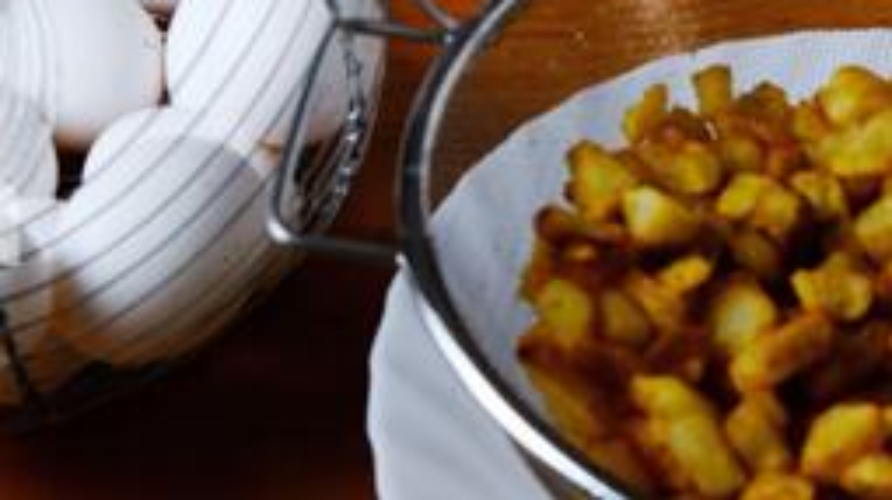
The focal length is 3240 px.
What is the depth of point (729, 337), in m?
0.672
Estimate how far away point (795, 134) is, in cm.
71.9
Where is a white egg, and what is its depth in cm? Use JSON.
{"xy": [159, 250], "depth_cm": 70.8}
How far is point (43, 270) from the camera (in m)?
0.708
